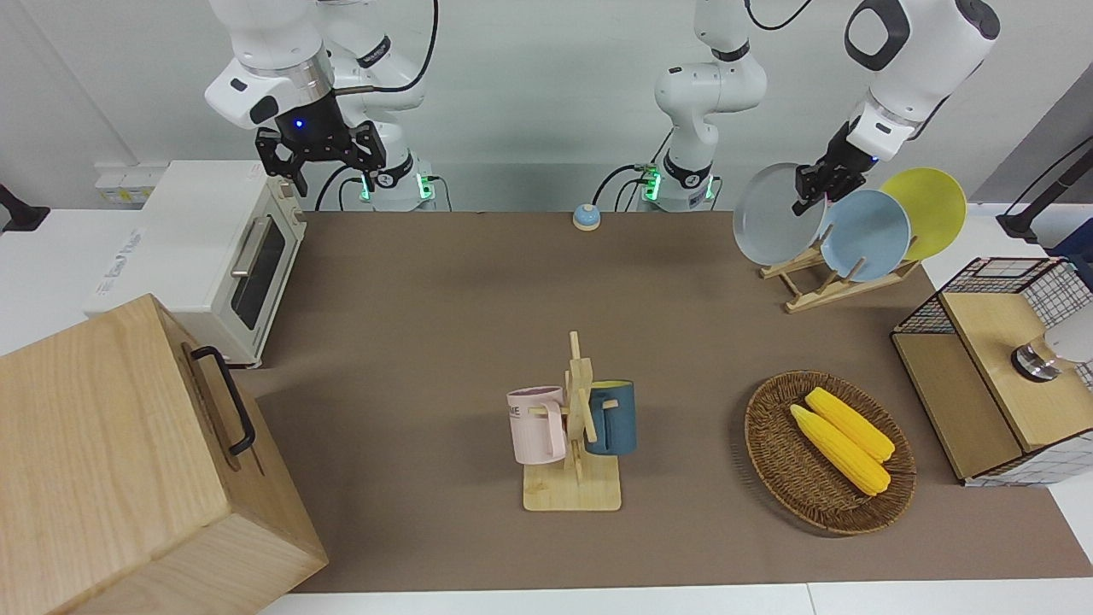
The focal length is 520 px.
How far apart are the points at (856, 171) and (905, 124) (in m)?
0.093
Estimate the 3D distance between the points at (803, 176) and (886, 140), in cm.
13.2
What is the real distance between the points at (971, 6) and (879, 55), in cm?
10.0
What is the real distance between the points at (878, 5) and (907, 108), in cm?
14.3
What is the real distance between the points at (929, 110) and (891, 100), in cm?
5.4
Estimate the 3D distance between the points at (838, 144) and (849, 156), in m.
0.024
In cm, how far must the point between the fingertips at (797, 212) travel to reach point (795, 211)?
1.8
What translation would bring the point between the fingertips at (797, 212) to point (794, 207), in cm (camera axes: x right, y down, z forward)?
-1.3, -0.5, -1.4
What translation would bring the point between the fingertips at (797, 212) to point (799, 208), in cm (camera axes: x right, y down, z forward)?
-0.6, -0.3, -1.8
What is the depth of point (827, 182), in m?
0.842
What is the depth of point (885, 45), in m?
0.697
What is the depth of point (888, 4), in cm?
69.4
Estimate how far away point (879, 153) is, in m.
0.717
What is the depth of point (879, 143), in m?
0.715
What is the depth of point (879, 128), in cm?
72.2
